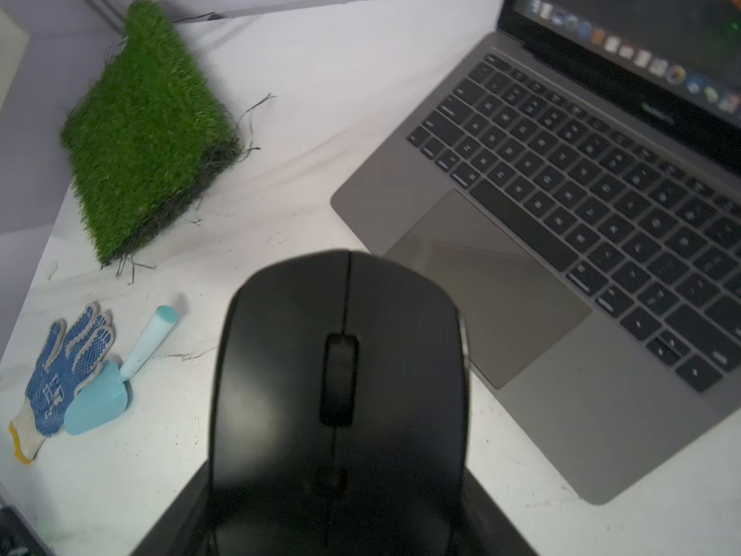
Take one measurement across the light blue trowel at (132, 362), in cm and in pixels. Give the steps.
Physical size: about 19.8 cm
Endpoints: (74, 434), (175, 311)
Size in the image = sqrt((175 - 74)^2 + (434 - 311)^2) = 159 px
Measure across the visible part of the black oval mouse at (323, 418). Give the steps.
Physical size: about 5.4 cm
Endpoints: (211, 418), (467, 420)
Size in the image = sqrt((467 - 211)^2 + (420 - 418)^2) = 256 px
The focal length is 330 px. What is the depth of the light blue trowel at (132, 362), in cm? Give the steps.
Distance from the camera = focal length * physical size / size in the image = 330 * 19.8 / 159 = 41.1 cm
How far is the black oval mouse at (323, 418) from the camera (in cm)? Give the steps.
Distance from the camera = focal length * physical size / size in the image = 330 * 5.4 / 256 = 7.0 cm
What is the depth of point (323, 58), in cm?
39.4
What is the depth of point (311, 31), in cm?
41.1
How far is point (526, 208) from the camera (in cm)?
26.3
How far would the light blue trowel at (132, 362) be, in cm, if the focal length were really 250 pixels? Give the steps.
Distance from the camera = focal length * physical size / size in the image = 250 * 19.8 / 159 = 31.1 cm
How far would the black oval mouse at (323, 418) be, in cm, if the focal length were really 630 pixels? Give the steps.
Distance from the camera = focal length * physical size / size in the image = 630 * 5.4 / 256 = 13.3 cm
